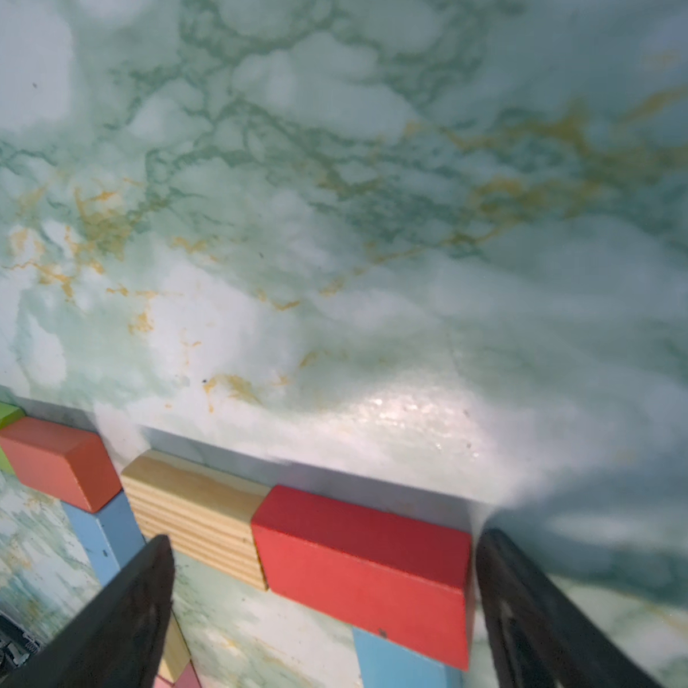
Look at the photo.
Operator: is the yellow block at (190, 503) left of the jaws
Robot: yes
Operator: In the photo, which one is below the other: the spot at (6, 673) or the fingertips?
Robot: In the photo, the spot at (6, 673) is below the fingertips.
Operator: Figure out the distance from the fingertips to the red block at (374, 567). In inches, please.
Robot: Close to 0.5in.
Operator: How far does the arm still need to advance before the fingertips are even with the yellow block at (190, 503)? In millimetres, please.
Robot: 24mm forward.
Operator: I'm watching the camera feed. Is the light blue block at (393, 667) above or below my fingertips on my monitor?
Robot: The light blue block at (393, 667) appears below the fingertips in the shot.
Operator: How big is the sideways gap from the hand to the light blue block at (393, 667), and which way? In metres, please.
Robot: 0.021m right to line up with the light blue block at (393, 667).
